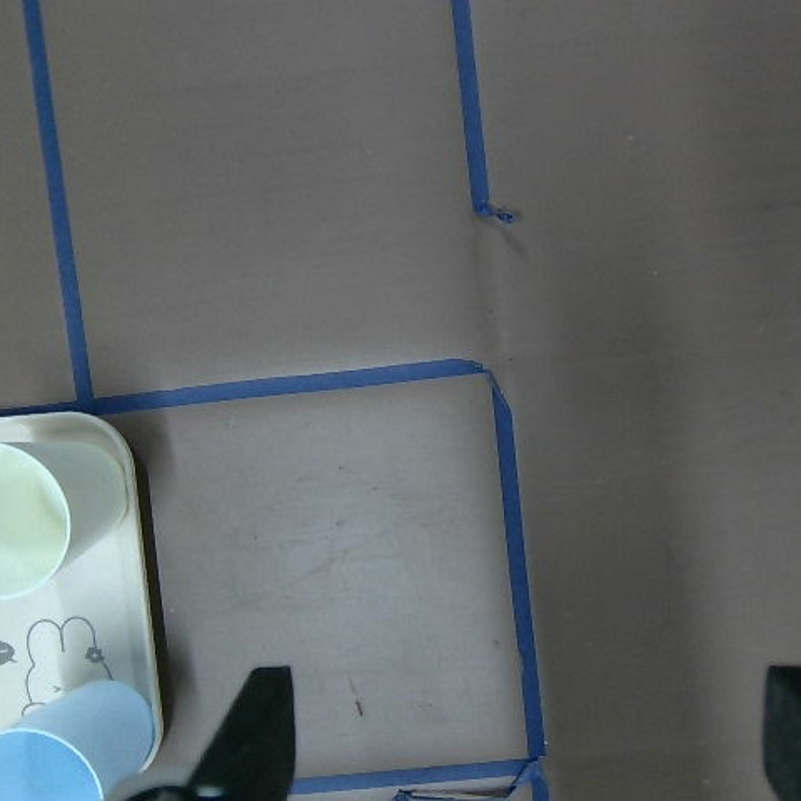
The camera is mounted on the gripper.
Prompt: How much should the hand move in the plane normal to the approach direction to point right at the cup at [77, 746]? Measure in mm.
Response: 212 to the left, 137 down

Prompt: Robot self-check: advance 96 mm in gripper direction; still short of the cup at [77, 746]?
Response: Yes.

